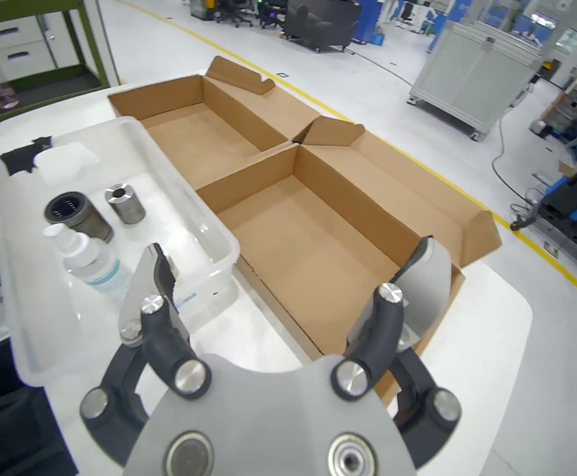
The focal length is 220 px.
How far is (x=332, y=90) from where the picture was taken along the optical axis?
2283mm

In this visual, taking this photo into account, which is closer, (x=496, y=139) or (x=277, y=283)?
(x=277, y=283)

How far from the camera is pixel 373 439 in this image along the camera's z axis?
1.82 inches

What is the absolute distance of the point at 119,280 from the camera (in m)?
0.23

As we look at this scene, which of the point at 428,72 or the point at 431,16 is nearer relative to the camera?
the point at 428,72

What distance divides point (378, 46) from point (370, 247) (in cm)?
558.2

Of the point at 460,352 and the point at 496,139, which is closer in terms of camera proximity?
the point at 460,352

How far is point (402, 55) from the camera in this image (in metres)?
3.92

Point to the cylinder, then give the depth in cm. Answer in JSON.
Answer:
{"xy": [125, 205], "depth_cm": 30.0}

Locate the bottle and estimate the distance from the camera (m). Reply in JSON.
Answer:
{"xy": [87, 258], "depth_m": 0.191}

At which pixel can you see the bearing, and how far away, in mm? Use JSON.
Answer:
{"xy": [77, 217], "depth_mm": 252}

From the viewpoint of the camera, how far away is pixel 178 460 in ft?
0.14

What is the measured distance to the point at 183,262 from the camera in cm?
30.7

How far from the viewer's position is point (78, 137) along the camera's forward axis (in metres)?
0.29

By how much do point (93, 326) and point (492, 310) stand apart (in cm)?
57.4

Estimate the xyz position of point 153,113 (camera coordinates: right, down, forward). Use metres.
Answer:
(-0.280, -0.269, 0.484)

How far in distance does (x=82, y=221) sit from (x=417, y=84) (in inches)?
129.76

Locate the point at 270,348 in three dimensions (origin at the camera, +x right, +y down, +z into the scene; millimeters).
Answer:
(-7, 141, 256)

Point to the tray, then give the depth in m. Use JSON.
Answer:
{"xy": [180, 175], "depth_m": 0.266}

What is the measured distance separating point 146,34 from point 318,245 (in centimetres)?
383.8

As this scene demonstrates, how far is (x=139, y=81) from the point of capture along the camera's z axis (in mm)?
1826
